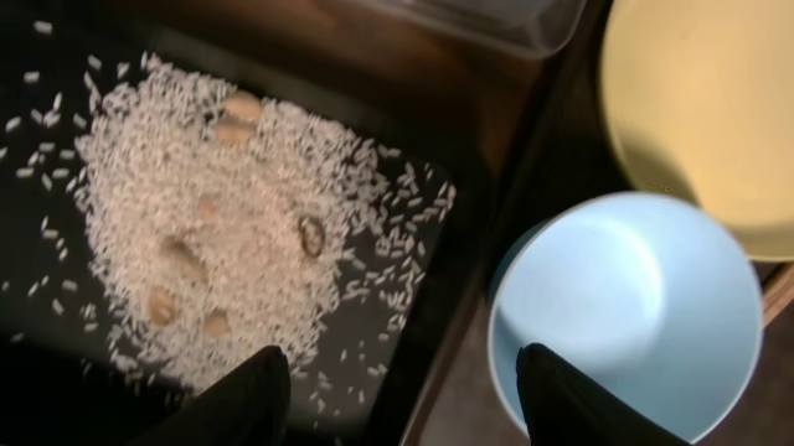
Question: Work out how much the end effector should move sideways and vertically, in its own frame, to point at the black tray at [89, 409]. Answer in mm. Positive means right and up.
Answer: -150, -94

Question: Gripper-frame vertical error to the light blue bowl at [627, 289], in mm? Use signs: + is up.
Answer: -54

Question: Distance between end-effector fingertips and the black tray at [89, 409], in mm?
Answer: 188

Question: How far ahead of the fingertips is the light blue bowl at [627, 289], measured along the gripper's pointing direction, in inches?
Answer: 4.2

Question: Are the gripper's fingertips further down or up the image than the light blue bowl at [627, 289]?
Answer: down

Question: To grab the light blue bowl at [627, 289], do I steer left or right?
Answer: right

